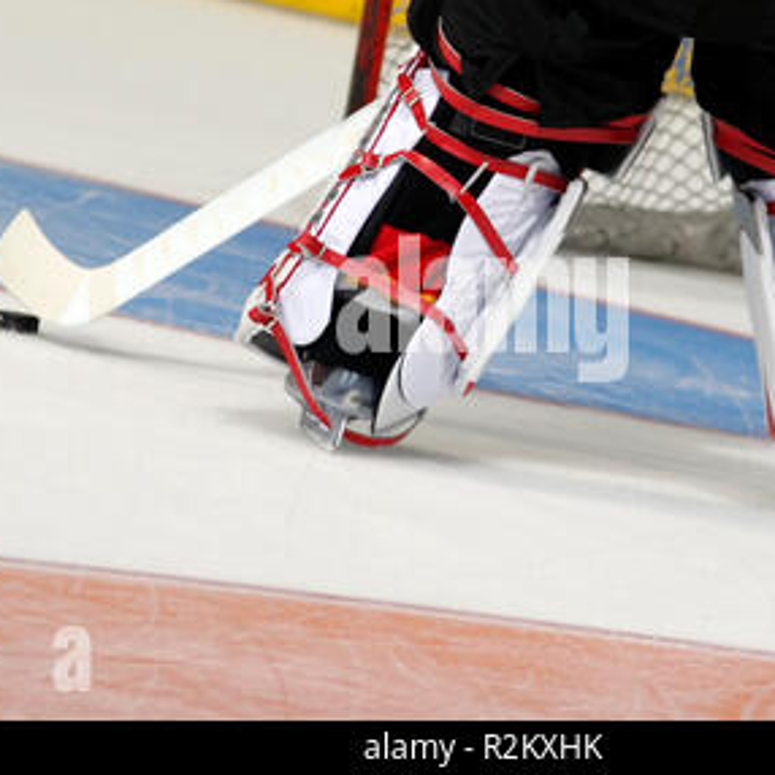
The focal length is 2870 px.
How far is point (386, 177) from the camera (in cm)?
374.1
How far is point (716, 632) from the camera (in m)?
3.176
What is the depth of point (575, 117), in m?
3.677
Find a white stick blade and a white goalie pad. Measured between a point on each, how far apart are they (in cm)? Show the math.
White stick blade: at (42, 272), depth ~ 407.7 cm
White goalie pad: at (464, 266), depth ~ 371.0 cm
Difference in the image plane ~ 60.3 cm
Depth difference = 407.7 - 371.0 = 36.7 cm
Total distance = sqrt(difference in the image plane**2 + depth difference**2) = sqrt(60.3**2 + 36.7**2) = 70.6 cm
